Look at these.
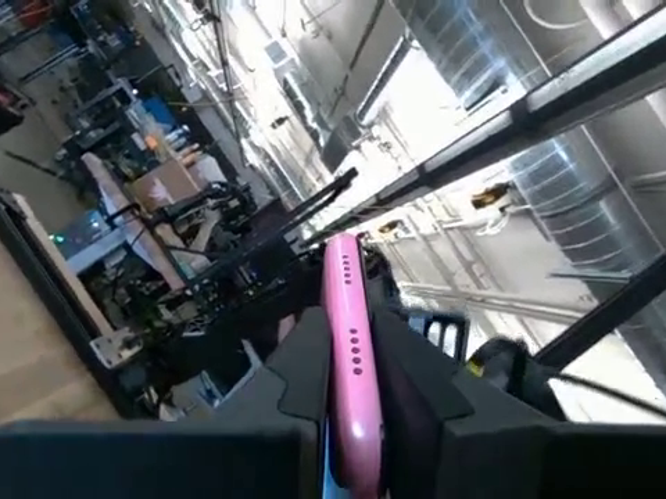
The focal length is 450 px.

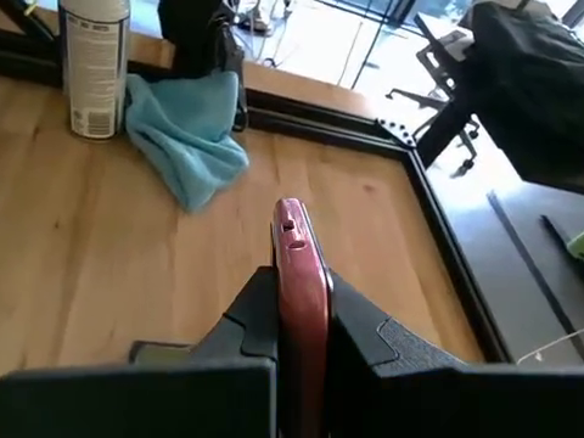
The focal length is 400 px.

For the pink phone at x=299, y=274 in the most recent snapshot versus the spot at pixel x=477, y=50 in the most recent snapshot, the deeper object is the spot at pixel x=477, y=50 in the most recent snapshot.
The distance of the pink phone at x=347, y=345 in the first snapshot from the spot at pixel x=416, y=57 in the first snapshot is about 3.52 meters.
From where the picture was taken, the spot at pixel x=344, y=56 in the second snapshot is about 2.73 meters away.
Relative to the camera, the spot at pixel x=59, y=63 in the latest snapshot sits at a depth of 0.47 meters.
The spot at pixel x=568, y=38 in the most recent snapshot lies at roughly 1.13 meters from the camera.
